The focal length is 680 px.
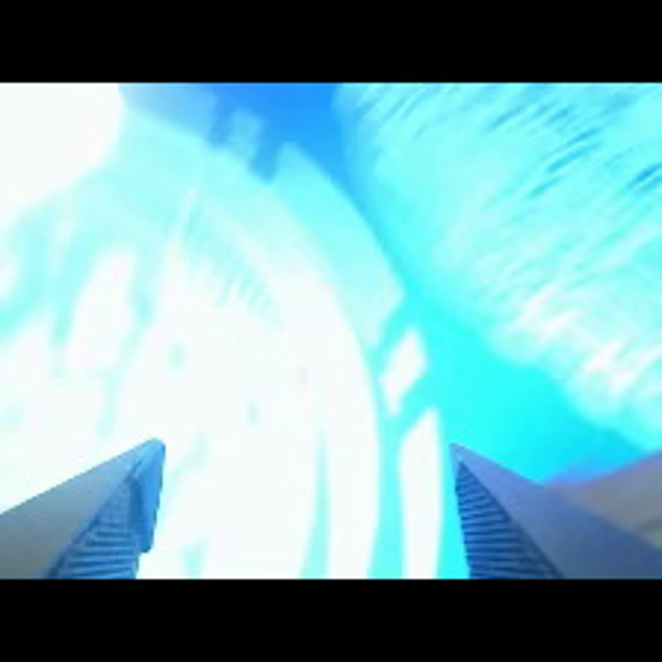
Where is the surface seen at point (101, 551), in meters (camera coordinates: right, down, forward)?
(-0.036, 0.035, 0.130)

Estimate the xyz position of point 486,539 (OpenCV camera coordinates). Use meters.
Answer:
(0.042, 0.036, 0.143)

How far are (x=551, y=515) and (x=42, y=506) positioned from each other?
0.092 m

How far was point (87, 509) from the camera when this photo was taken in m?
0.123

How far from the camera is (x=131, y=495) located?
0.468 feet

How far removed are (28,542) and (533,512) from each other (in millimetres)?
88

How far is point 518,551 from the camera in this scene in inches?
5.02

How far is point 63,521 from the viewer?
0.385ft

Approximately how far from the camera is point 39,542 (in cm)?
10.9

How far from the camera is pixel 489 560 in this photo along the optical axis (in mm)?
142

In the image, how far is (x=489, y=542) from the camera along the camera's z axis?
142mm

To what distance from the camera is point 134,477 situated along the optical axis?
14.3cm

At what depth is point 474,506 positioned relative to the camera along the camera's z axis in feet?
0.492

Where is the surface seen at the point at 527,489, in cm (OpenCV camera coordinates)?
(4.8, 2.4, 13.6)
